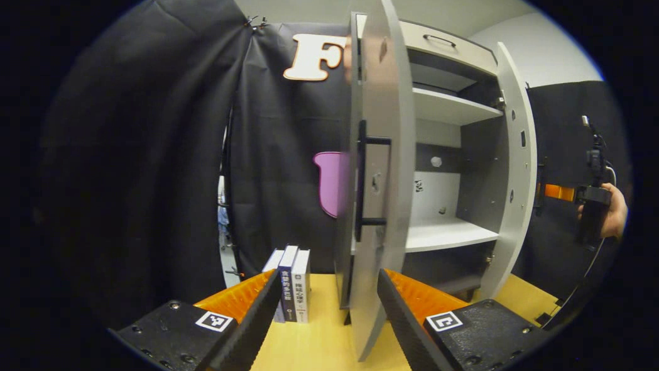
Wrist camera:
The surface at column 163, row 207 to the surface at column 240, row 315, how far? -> 0.572 metres.
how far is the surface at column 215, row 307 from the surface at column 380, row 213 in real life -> 0.201 metres.
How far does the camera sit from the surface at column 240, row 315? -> 0.078 metres.
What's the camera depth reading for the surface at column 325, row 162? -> 0.740 metres.
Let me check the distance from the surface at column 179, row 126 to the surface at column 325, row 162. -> 0.530 metres.
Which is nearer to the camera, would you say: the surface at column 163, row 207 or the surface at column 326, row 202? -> The surface at column 163, row 207.
